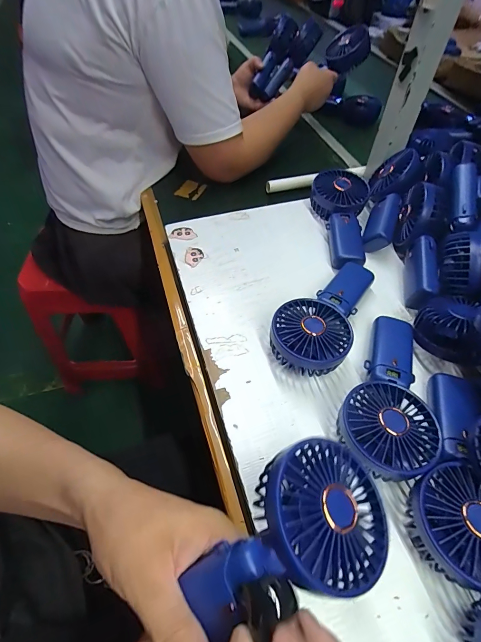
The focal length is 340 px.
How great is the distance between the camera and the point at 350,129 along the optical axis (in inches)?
34.40

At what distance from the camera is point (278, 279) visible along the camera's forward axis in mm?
464

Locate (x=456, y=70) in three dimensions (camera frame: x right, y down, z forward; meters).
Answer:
(0.637, -0.740, 1.003)

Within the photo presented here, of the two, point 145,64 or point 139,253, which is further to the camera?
point 139,253

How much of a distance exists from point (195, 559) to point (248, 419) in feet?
0.51

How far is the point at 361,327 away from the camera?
417 millimetres

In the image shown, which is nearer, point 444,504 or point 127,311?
point 444,504

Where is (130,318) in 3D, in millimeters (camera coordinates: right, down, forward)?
(-295, -6, 915)

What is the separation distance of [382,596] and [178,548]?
180 millimetres

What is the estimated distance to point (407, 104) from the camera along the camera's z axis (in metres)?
0.52

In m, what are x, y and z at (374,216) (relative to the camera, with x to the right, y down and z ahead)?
(0.199, -0.155, 0.504)

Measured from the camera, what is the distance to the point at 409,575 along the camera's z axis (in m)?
0.28

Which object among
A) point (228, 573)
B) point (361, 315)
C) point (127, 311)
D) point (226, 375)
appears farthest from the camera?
point (127, 311)

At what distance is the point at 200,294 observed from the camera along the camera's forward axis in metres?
0.45

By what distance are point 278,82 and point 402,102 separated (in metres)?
0.39

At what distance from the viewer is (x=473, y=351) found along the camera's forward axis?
1.157 feet

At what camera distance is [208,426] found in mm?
370

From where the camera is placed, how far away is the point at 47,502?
0.25 meters

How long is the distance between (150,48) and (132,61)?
3.1cm

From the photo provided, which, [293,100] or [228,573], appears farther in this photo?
[293,100]

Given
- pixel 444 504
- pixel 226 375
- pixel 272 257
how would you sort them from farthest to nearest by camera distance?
pixel 272 257 > pixel 226 375 > pixel 444 504

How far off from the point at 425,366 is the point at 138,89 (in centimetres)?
57.0

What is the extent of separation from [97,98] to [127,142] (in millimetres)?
81
